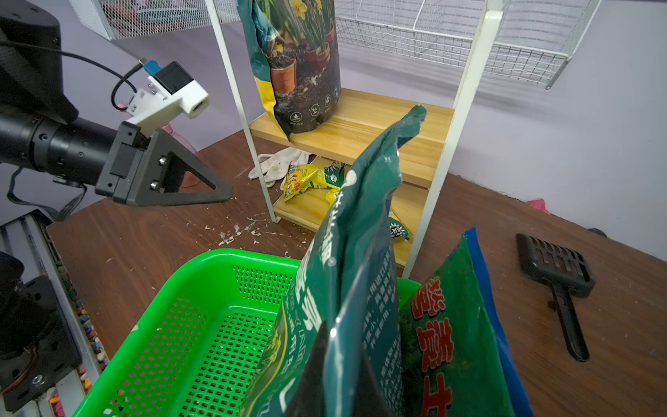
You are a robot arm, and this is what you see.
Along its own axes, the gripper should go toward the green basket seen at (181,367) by 20.1 centimetres to the left and 22.7 centimetres down.
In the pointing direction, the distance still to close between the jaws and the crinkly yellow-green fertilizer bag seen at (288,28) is 23.7 centimetres.
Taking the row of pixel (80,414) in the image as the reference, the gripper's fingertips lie above it.
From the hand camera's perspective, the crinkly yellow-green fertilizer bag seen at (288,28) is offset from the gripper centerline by 13.2 centimetres up.
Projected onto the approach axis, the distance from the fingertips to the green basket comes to 11.9 centimetres.
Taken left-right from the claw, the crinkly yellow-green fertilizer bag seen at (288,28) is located 5.2 centimetres to the left.
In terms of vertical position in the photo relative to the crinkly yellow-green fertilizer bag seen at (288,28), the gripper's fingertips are further down.
